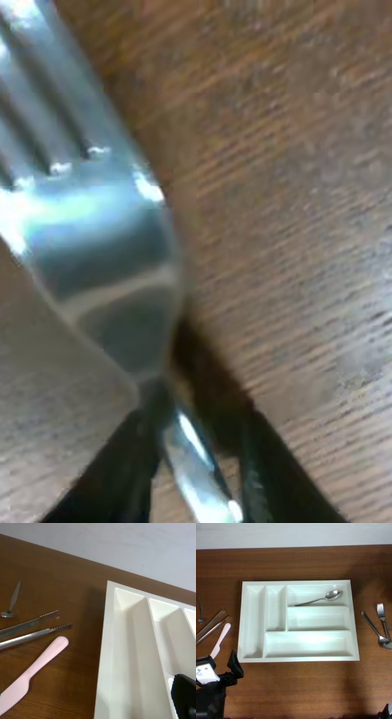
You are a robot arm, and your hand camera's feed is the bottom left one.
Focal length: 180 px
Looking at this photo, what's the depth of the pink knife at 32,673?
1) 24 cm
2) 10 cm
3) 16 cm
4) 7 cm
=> 1)
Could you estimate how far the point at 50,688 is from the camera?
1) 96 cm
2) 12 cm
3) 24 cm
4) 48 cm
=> 3)
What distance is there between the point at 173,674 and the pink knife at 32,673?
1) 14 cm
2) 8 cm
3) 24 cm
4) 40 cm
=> 3)
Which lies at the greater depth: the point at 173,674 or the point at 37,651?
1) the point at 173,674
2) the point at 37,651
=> 1)
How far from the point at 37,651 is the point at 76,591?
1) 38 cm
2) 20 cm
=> 2)
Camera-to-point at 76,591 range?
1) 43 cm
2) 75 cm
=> 1)
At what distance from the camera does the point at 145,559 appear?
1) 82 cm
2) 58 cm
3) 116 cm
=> 2)
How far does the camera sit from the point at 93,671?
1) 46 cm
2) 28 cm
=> 2)
